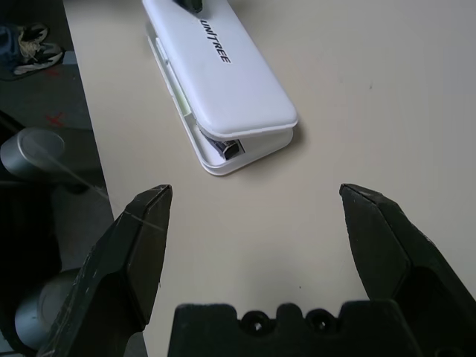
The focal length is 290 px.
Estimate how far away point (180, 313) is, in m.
0.062
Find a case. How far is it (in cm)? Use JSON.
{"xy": [223, 74], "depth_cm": 24.1}
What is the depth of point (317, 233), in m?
0.229
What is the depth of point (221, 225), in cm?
24.1
